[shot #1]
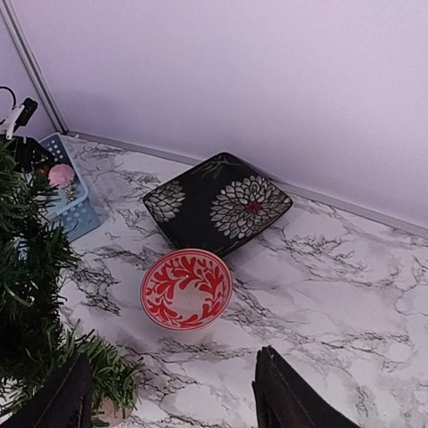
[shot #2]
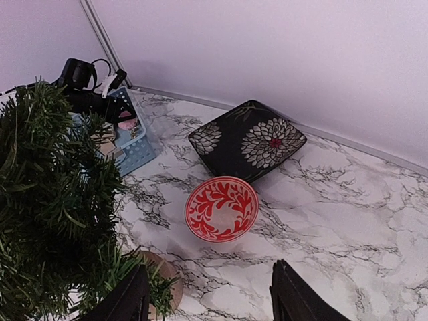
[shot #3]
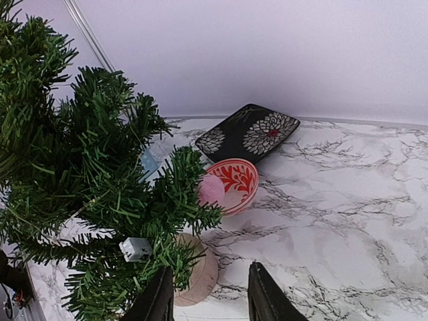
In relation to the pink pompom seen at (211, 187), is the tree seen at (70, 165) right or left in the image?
left
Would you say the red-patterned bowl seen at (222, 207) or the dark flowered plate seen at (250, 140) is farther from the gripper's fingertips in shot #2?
dark flowered plate
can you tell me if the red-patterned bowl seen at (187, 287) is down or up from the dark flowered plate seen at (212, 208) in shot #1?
down
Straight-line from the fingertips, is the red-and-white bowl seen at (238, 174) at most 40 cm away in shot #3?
Yes.
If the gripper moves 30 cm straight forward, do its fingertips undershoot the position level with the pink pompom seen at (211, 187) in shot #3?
No.
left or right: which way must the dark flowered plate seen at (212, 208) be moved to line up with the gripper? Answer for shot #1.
left
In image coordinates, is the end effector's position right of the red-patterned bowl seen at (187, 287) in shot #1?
No.
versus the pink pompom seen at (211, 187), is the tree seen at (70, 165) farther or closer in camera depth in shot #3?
closer
